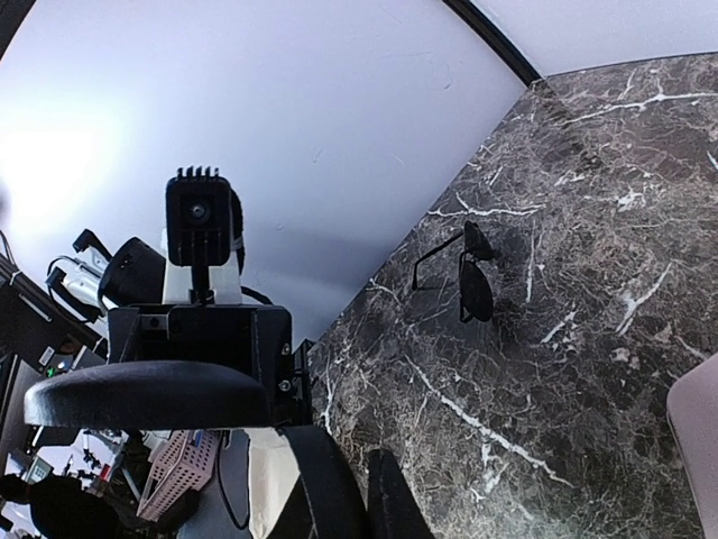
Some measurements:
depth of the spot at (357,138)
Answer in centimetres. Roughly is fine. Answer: 68
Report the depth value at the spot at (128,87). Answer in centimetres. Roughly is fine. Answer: 58
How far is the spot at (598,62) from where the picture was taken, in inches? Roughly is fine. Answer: 19
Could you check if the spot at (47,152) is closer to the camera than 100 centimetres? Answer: yep
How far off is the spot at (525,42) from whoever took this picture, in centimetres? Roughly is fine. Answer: 60
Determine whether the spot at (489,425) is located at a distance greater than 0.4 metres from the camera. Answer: nope
